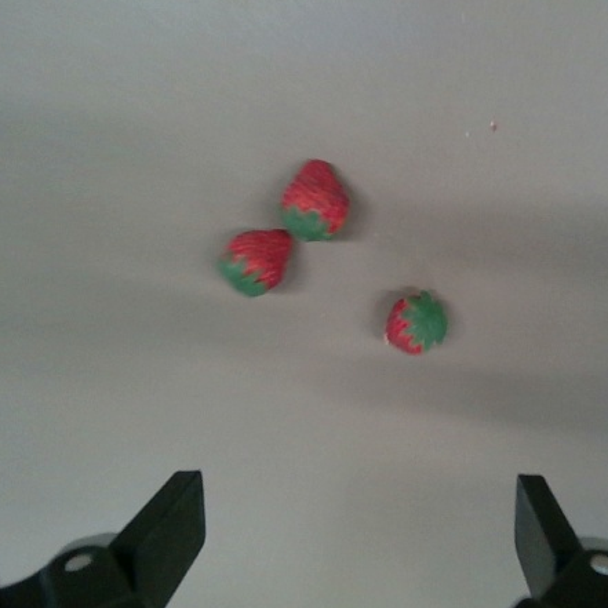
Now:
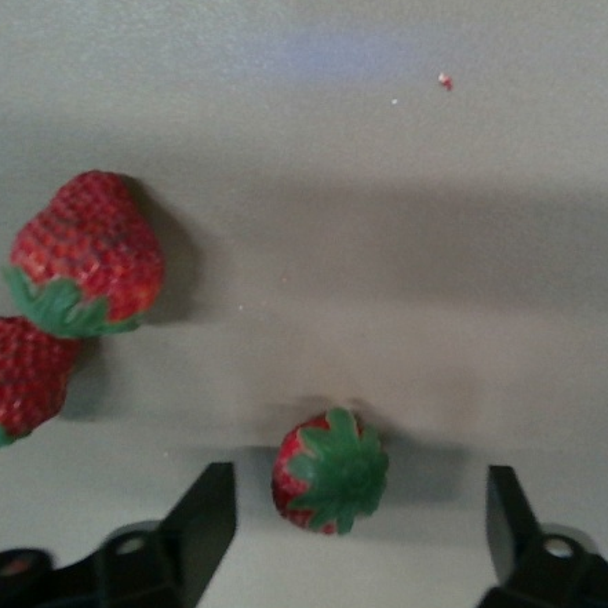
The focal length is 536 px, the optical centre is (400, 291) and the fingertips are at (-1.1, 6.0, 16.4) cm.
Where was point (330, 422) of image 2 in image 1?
[420, 296]
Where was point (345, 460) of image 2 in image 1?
[429, 314]
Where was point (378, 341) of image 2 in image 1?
[446, 258]
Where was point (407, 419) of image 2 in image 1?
[457, 303]
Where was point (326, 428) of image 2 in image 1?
[418, 298]
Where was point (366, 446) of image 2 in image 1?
[438, 309]
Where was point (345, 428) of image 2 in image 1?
[428, 300]
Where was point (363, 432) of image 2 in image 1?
[436, 303]
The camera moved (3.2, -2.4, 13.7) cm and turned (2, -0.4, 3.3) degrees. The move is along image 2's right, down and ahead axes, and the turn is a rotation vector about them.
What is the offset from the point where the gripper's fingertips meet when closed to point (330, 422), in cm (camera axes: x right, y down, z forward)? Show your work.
Match in image 1: (420, 296)
Lens distortion: small
Without the rotation = (420, 296) rotated by (-2, 0.4, -3.3) degrees = (425, 313)
Shift in y = 313 - 422 = -109 px
Pixels from centre = 313 - 291 = 22 px
Depth = (focal length · move down - pixels from centre · move ahead) / shift = (536 · (-2.4) - 22 · 13.7) / (-109) = (-1286.4 - 301.4) / (-109) = -1587.8 / (-109) = 14.6 cm
Right of the camera = (x - centre x) · depth / focal length = (330 - 400) · 14.6 / 536 = -1.9 cm
Down from the camera = (y - centre y) · depth / focal length = (422 - 291) · 14.6 / 536 = 3.6 cm
From the fingertips = (right, down, depth) - fingertips = (-1.9, 3.6, 14.6) - (-1.1, 6.0, 16.4) = (-0.8, -2.4, -1.8) cm
Between the fingers? no
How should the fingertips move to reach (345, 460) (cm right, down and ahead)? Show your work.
Match in image 1: (429, 314)
Lens distortion: small
Without the rotation = (429, 314) rotated by (-2, 0.4, -3.3) degrees = (435, 331)
Shift in y = 331 - 460 = -129 px
Pixels from centre = 331 - 291 = 40 px
Depth = (focal length · move down - pixels from centre · move ahead) / shift = (536 · (-2.4) - 40 · 13.7) / (-129) = (-1286.4 - 548) / (-129) = -1834.4 / (-129) = 14.2 cm
Right of the camera = (x - centre x) · depth / focal length = (345 - 400) · 14.2 / 536 = -1.5 cm
Down from the camera = (y - centre y) · depth / focal length = (460 - 291) · 14.2 / 536 = 4.5 cm
From the fingertips = (right, down, depth) - fingertips = (-1.5, 4.5, 14.2) - (-1.1, 6.0, 16.4) = (-0.4, -1.5, -2.2) cm
Between the fingers? maybe
